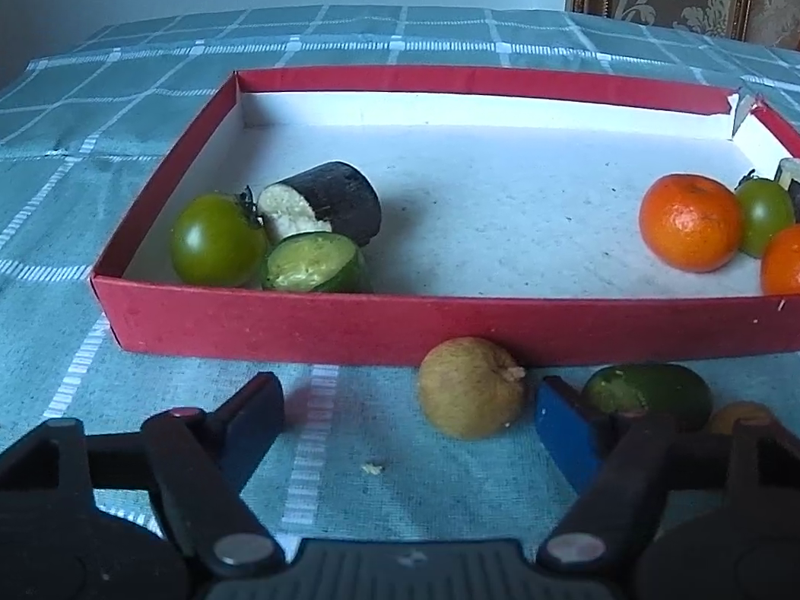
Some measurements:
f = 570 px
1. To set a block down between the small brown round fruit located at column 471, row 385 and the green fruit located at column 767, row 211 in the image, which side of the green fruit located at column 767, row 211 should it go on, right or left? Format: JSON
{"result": "left"}
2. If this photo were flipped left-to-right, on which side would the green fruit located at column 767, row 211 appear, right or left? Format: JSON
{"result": "left"}
